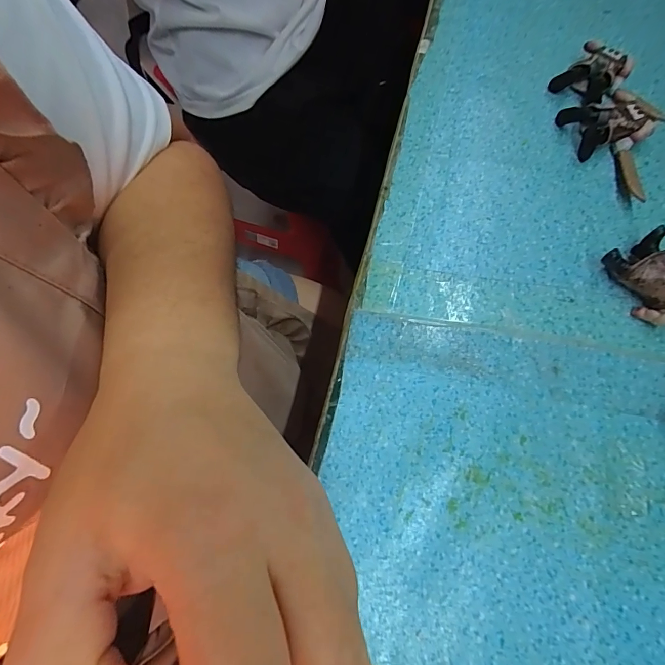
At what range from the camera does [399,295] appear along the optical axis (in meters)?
0.233

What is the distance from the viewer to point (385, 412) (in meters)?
0.209

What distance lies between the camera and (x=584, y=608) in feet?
0.572

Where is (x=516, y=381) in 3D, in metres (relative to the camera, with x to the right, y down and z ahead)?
(0.098, 0.026, 0.212)

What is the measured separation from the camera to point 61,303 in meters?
0.172

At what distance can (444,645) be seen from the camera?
6.71 inches

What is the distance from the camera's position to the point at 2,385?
0.456ft

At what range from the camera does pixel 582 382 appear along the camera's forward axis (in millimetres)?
212

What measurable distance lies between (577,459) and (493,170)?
18.4 cm

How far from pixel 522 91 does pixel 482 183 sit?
0.307 ft

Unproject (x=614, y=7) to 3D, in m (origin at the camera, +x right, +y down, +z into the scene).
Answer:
(0.226, -0.260, 0.320)

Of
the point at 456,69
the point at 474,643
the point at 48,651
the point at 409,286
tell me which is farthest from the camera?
the point at 456,69

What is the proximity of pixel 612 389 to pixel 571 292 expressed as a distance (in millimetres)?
58

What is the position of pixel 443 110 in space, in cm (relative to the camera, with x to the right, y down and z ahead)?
(8.0, -16.0, 28.8)

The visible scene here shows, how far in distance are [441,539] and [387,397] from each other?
0.230ft

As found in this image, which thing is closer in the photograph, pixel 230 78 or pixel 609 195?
pixel 609 195

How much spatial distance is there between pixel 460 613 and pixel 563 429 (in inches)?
3.93

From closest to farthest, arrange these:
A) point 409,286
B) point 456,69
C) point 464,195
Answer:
point 409,286, point 464,195, point 456,69

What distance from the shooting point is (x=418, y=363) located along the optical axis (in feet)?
0.716

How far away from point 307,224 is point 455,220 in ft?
1.967

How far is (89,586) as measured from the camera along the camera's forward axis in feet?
0.322

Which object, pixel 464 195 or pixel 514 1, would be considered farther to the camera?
pixel 514 1

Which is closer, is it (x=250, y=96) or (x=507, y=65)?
(x=507, y=65)
